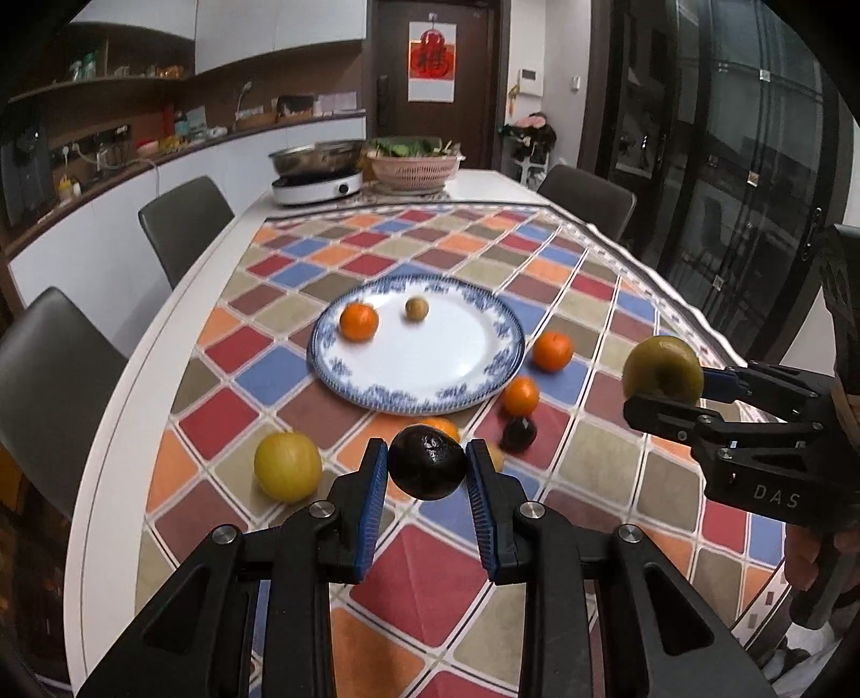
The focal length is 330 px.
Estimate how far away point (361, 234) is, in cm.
56.6
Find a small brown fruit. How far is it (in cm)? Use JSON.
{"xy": [417, 309], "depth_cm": 35.3}
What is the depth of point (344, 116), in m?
1.462
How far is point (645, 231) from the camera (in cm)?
138.9
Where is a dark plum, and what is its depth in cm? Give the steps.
Location: (428, 463)
Endpoints: (404, 492), (447, 433)
Apparent span = √((447 - 404)² + (492 - 433)²) = 73 px
Physical span ≈ 2.6 cm
Distance = focal length · physical span / apparent span = 330 · 2.6 / 73 = 11.8 cm
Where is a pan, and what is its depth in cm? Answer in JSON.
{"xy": [319, 160], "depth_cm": 65.0}
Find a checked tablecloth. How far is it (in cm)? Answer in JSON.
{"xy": [420, 586], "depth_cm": 17.4}
